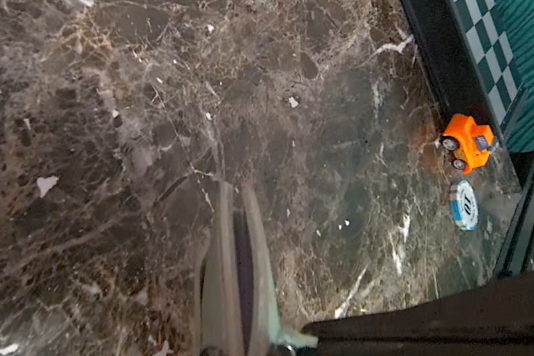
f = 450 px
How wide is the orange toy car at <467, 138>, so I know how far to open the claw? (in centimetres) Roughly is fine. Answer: Approximately 4 cm.
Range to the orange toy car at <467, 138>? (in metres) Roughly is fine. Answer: Approximately 0.38 m.
